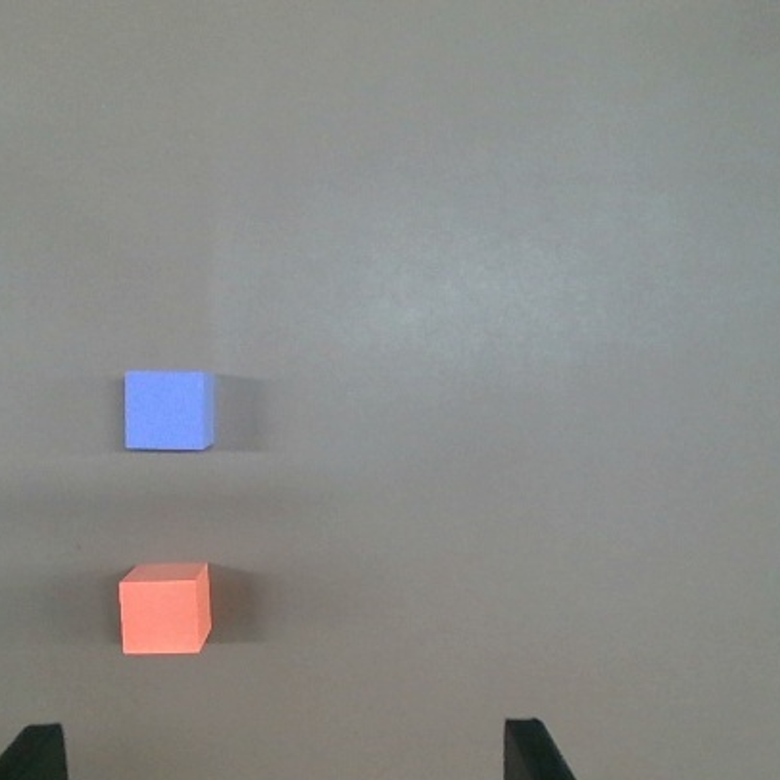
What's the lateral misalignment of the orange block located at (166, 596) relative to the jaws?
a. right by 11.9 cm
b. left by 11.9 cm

b

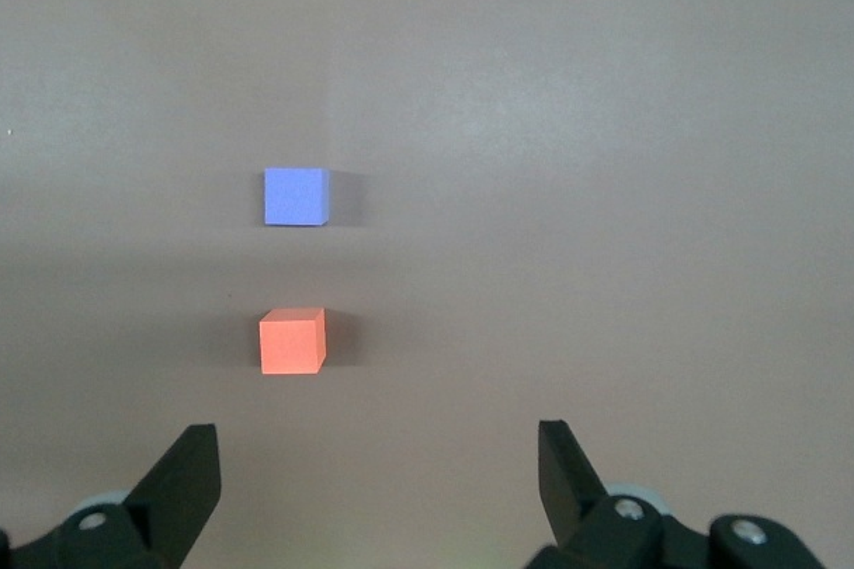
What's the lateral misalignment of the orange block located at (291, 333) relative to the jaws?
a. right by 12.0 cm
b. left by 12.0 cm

b

